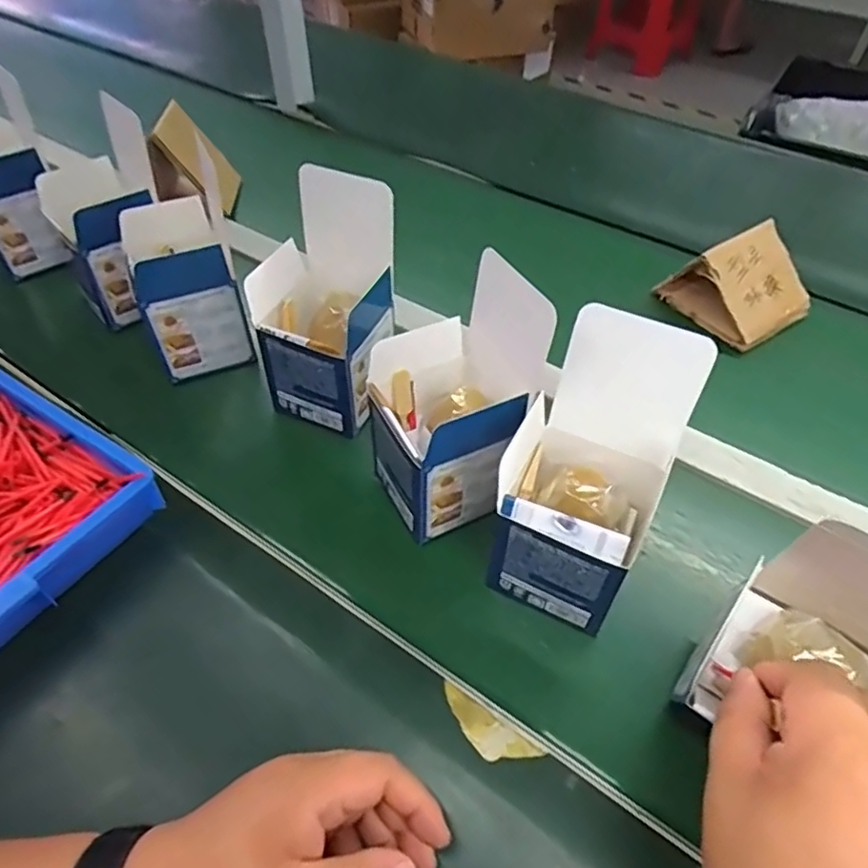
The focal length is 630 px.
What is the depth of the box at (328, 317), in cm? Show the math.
Edges: (362, 176), (289, 416)
Actual size: about 19.7 cm
Size in pixels = sqrt((362 - 289)^2 + (416 - 176)^2) = 251 px
Distance from the camera = focal length * actual size / size in pixels = 630 * 19.7 / 251 = 49.4 cm
